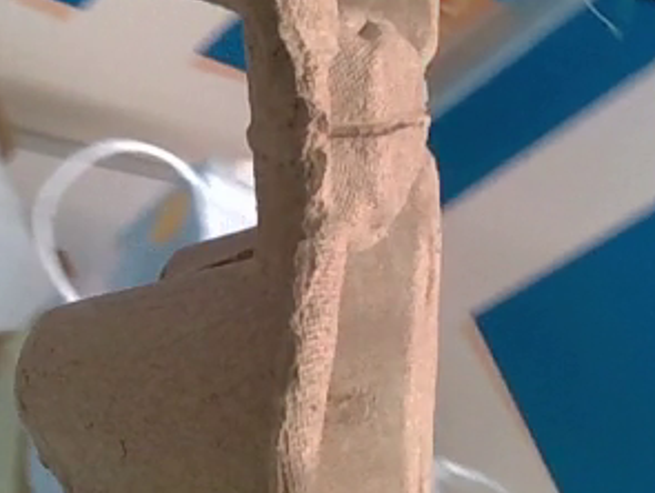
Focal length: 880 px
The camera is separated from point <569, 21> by 87.3 cm.
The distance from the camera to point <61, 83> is 71.3 cm.
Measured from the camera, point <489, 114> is 91.0 cm away.
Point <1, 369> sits 49.1 cm from the camera.
